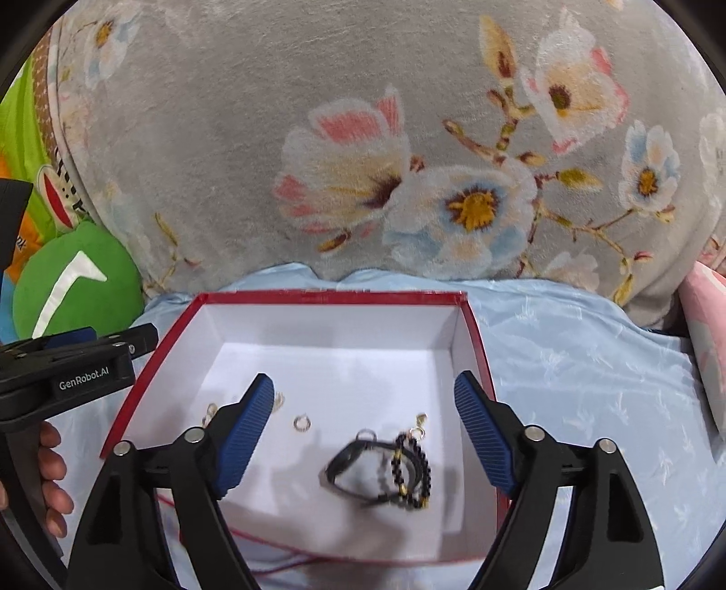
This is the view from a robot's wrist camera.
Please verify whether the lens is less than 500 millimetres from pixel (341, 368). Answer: Yes
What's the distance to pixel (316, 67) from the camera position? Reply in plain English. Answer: By my estimate, pixel (316, 67) is 212 millimetres from the camera.
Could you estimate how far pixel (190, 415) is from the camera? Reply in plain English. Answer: Pixel (190, 415) lies at roughly 276 millimetres from the camera.
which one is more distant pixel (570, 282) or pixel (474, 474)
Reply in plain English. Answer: In this photo, of pixel (570, 282) and pixel (474, 474), the more distant one is pixel (570, 282).
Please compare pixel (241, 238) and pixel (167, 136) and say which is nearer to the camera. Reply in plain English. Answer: Measured from the camera, the closer of pixel (241, 238) and pixel (167, 136) is pixel (167, 136).
